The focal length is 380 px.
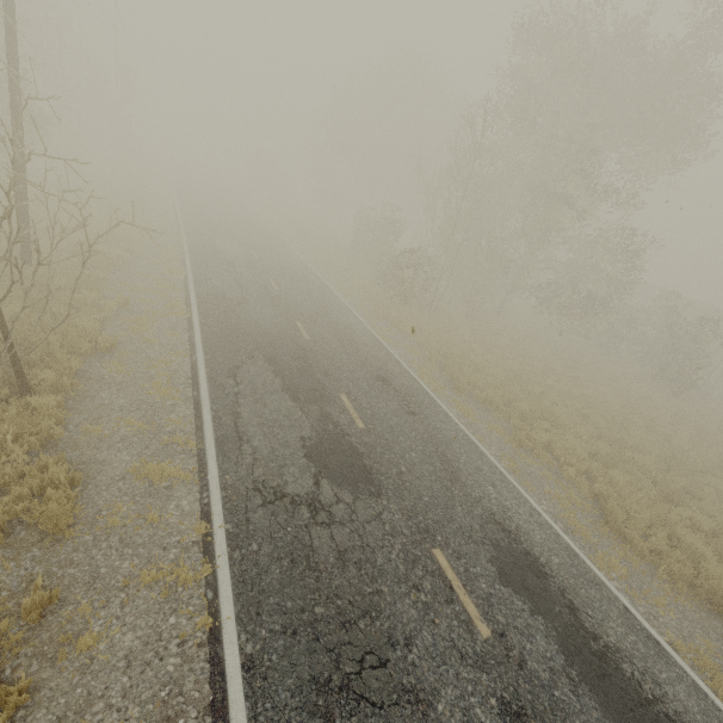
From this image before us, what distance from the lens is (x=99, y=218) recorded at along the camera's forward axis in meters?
18.2

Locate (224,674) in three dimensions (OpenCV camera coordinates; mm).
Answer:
(-1624, 3716, 4567)

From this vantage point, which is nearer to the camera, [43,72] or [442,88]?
[43,72]

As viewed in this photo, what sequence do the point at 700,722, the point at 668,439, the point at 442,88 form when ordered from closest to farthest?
the point at 700,722 → the point at 668,439 → the point at 442,88

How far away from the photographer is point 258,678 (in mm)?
4607

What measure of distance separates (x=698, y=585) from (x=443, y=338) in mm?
12661

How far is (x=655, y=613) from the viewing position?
7.65 metres

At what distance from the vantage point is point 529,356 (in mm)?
20424

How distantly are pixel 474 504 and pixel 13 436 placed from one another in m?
8.83

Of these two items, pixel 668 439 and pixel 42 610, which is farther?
pixel 668 439

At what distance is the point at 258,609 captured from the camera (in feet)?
17.3

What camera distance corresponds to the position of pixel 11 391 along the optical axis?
7683mm

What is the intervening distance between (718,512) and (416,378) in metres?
9.80

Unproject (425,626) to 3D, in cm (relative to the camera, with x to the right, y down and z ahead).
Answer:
(94, 392, 568)

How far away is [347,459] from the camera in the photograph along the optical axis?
846cm

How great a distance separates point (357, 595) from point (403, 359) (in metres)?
10.4

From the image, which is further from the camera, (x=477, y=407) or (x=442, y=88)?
(x=442, y=88)

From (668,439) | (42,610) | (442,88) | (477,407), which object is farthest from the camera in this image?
(442,88)
